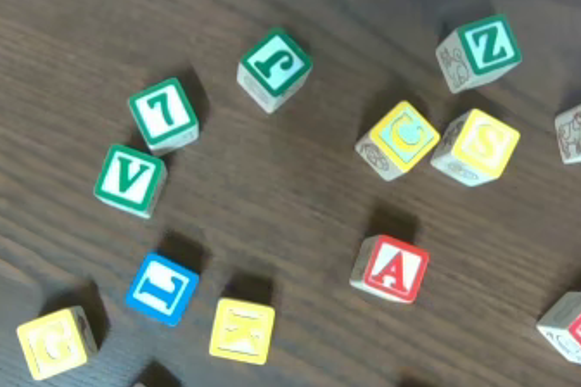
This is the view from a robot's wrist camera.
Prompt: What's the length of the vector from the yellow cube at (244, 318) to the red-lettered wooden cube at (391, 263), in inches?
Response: Approximately 3.3 inches

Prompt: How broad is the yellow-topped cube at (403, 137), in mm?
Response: Approximately 38 millimetres

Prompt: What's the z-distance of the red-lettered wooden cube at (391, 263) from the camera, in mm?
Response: Approximately 300 millimetres

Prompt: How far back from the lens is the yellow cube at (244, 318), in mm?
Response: Approximately 296 millimetres

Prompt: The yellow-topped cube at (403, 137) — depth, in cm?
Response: Approximately 30.4 centimetres

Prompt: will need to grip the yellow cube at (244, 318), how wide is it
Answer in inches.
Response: Approximately 1.2 inches

